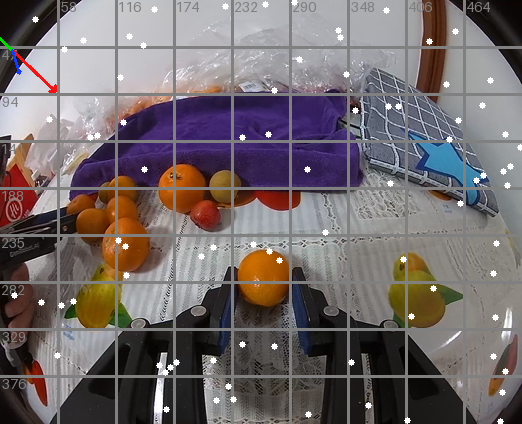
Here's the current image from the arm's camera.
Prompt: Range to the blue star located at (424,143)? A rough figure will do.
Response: ~211 millimetres.

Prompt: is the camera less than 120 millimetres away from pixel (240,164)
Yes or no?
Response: No.

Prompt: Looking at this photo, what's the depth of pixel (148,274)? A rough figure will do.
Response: ~130 millimetres.

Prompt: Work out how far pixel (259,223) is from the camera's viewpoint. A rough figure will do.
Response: ~158 millimetres.

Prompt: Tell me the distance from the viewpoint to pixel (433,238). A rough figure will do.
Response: ~137 millimetres.

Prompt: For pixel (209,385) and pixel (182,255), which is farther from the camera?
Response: Pixel (182,255).

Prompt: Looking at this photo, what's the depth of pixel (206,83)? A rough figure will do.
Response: ~347 millimetres.

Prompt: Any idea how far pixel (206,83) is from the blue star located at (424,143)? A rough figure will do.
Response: ~428 millimetres.

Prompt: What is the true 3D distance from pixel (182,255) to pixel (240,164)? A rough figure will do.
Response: ~88 millimetres.

